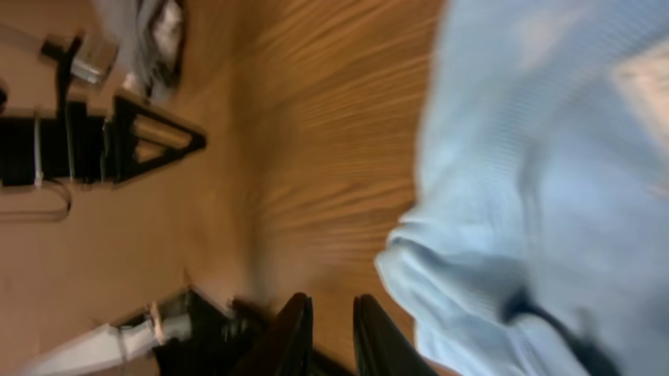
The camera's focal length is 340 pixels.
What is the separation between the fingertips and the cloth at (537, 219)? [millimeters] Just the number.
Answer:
134
